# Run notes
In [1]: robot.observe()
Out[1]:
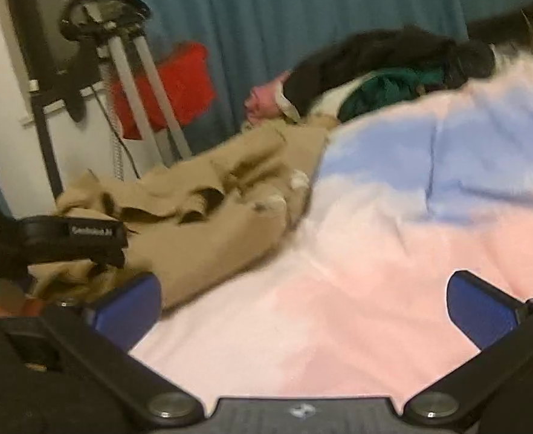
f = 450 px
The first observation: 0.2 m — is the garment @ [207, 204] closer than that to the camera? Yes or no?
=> No
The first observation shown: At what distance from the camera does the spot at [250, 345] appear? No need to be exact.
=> Approx. 0.26 m
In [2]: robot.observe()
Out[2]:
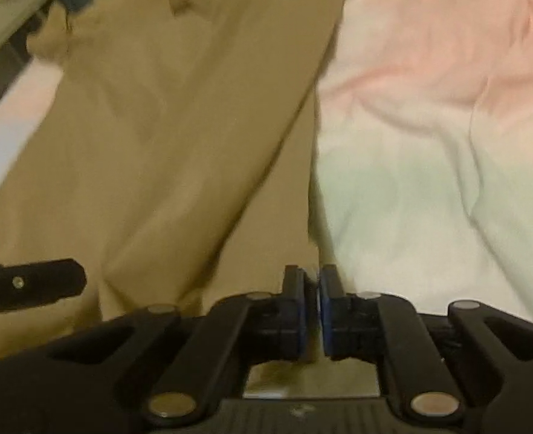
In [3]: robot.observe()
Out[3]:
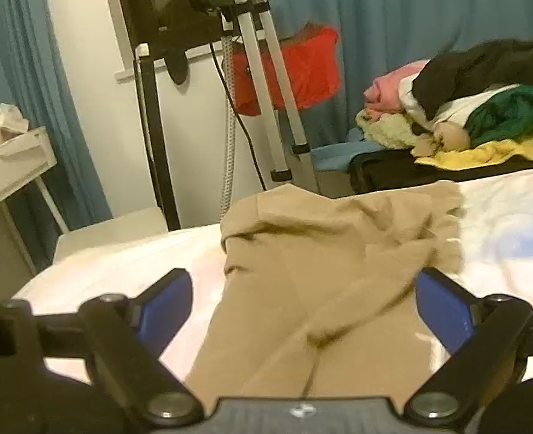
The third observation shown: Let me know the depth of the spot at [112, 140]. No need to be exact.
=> Approx. 1.80 m
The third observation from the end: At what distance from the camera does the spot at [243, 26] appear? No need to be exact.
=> Approx. 1.45 m
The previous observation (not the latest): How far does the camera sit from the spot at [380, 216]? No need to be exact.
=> Approx. 0.23 m
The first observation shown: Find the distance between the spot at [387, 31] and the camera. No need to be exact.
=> Approx. 1.14 m
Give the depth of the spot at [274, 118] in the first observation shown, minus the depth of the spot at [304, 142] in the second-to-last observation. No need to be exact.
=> 1.06 m
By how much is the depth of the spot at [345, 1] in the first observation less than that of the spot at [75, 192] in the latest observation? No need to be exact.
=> 0.39 m
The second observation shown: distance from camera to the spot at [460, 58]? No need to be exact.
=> Approx. 0.27 m
